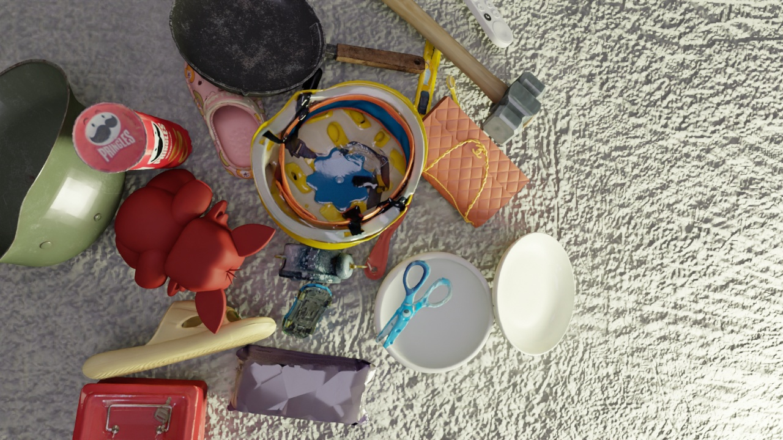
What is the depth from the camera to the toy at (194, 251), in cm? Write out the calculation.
Edges: (121, 204), (234, 276)
True size parallel to the image plane ~ 17.6 cm
Size in pixels = sqrt((234 - 121)**2 + (276 - 204)**2) = 134 px
Focal length ~ 560 px
Distance = focal length * true size / size in pixels = 560 * 17.6 / 134 = 73.6 cm
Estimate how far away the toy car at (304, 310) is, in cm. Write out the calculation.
Edges: (322, 284), (293, 336)
True size parallel to the image plane ~ 8.6 cm
Size in pixels = sqrt((322 - 293)**2 + (336 - 284)**2) = 60 px
Distance = focal length * true size / size in pixels = 560 * 8.6 / 60 = 80.3 cm
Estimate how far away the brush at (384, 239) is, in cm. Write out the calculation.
Edges: (408, 204), (379, 278)
True size parallel to the image plane ~ 11.7 cm
Size in pixels = sqrt((408 - 379)**2 + (278 - 204)**2) = 79 px
Distance = focal length * true size / size in pixels = 560 * 11.7 / 79 = 82.9 cm
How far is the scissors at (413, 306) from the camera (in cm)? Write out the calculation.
Edges: (430, 269), (376, 340)
True size parallel to the image plane ~ 12.6 cm
Size in pixels = sqrt((430 - 376)**2 + (340 - 269)**2) = 89 px
Distance = focal length * true size / size in pixels = 560 * 12.6 / 89 = 79.3 cm
